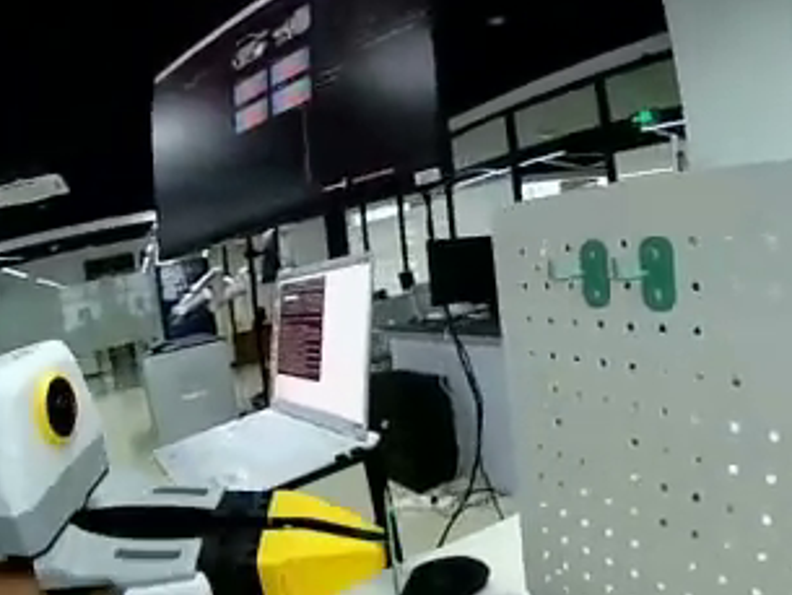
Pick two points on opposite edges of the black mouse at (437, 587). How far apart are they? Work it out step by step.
Actual size: about 8.4 cm
Edges: (403, 587), (484, 587)
Apparent size = 484 - 403 = 81 px
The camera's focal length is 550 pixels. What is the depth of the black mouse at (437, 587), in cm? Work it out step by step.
Distance = focal length * actual size / apparent size = 550 * 8.4 / 81 = 57.0 cm
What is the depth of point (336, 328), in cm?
76.9
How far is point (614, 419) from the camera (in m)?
0.36
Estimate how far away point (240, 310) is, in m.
4.36
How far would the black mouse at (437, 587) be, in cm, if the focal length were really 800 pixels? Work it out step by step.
Distance = focal length * actual size / apparent size = 800 * 8.4 / 81 = 83.0 cm
